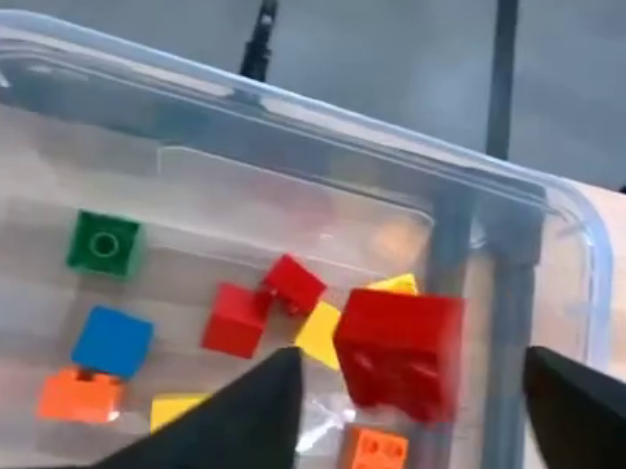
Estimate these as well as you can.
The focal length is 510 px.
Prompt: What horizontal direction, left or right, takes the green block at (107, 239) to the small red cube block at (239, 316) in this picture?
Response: right

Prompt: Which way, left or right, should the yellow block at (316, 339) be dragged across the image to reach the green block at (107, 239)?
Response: left

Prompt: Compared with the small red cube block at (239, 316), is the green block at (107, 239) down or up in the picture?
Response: up

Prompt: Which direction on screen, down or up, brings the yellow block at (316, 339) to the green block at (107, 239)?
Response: up

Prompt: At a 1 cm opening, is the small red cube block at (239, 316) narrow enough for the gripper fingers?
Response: no

